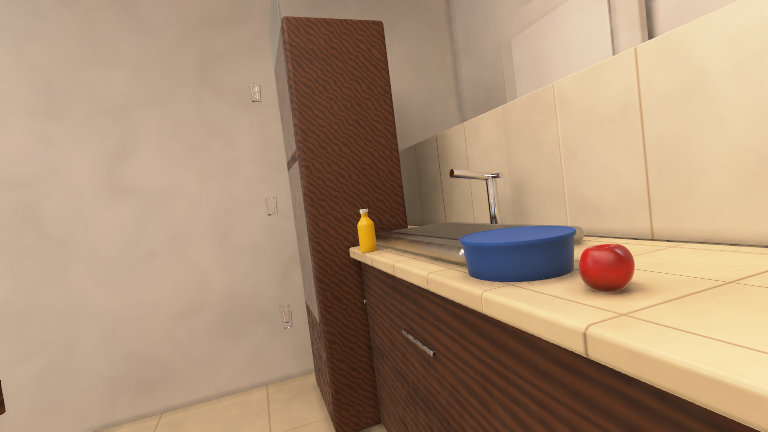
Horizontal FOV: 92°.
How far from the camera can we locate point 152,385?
2.210 m

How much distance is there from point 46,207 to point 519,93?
2735mm

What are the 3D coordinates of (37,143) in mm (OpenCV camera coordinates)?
(-1897, -397, 2027)

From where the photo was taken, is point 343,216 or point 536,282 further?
point 343,216

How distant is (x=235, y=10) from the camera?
2.362 meters

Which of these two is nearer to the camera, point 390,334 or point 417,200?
point 390,334

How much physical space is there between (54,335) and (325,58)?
2.115 meters

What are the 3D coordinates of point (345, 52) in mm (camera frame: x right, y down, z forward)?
(-185, -785, 1778)

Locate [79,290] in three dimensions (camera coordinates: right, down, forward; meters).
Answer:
(-1.719, 0.421, 2.091)

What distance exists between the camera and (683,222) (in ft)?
3.212

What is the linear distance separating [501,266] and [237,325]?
205.6cm

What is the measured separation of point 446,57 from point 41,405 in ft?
11.094

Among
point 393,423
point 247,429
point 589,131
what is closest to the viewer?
point 589,131

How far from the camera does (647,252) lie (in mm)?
916

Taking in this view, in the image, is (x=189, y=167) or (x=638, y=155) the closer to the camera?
(x=638, y=155)

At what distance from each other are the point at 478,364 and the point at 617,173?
73.2 centimetres

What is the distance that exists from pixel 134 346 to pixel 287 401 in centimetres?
95.7

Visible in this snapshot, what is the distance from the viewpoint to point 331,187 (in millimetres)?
1756

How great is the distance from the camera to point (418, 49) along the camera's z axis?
2788 mm

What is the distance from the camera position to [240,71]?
237.2 cm

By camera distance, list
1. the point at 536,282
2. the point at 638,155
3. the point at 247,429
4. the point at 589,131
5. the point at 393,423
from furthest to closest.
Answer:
the point at 247,429
the point at 393,423
the point at 589,131
the point at 638,155
the point at 536,282

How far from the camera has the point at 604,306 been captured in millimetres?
584

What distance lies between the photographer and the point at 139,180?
2187 mm
